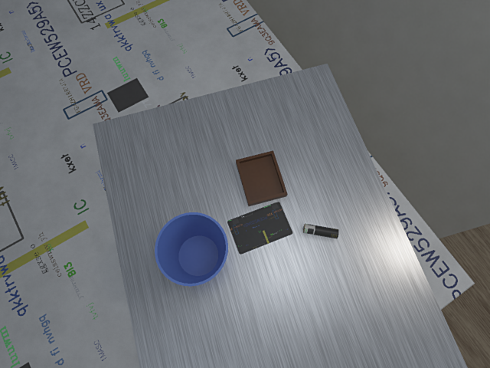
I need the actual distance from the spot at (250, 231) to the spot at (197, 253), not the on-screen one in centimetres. Roughly 8 cm
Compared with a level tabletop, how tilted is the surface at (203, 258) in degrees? Roughly 0°
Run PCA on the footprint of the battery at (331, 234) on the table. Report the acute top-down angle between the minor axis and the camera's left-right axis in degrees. Roughly 83°
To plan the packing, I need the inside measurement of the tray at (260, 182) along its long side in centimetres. Roughly 7 cm
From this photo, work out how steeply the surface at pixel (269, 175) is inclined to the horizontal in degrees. Roughly 0°
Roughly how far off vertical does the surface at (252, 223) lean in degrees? Roughly 90°
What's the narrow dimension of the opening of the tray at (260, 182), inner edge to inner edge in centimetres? Roughly 5 cm
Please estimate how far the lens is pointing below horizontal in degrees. Roughly 71°
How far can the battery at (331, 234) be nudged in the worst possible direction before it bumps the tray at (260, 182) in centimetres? Roughly 5 cm
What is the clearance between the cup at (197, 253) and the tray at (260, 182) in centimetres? Roughly 7 cm
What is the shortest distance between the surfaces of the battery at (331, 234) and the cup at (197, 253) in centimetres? Roughly 12 cm
